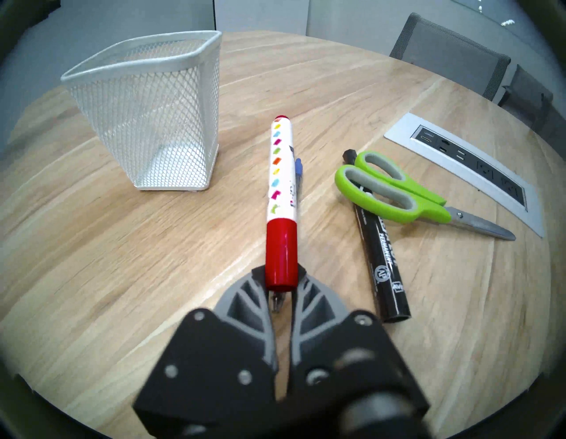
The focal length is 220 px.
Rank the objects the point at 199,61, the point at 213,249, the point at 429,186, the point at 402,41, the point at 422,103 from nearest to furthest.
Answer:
the point at 199,61 → the point at 213,249 → the point at 429,186 → the point at 422,103 → the point at 402,41

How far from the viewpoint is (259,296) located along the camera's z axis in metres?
0.086

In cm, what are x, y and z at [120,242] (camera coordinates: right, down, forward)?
(-12.4, 2.2, 15.2)

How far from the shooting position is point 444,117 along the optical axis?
0.343 m

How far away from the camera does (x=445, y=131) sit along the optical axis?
1.000 ft

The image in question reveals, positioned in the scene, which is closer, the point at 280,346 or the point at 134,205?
the point at 280,346

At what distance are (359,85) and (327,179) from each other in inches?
11.90

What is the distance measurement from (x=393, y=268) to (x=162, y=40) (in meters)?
0.254

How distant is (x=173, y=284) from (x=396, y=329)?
14.8 cm

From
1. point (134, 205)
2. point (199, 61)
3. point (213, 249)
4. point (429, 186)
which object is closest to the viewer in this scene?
point (199, 61)

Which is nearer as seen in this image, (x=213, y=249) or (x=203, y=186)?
(x=213, y=249)

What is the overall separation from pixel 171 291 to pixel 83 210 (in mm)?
125

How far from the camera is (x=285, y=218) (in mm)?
111

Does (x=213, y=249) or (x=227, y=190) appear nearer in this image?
(x=213, y=249)

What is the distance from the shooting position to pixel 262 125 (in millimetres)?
269

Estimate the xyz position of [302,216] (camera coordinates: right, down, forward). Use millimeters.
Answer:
(18, 2, 179)

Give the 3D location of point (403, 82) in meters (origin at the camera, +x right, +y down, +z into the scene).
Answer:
(0.286, -0.307, 0.451)

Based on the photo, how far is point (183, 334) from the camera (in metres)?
0.065

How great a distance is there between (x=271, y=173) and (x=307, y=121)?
186 mm

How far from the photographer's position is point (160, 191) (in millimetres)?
188

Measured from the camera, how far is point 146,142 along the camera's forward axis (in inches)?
5.64

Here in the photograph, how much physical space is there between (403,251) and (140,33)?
2212 mm

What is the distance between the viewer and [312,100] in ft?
1.071
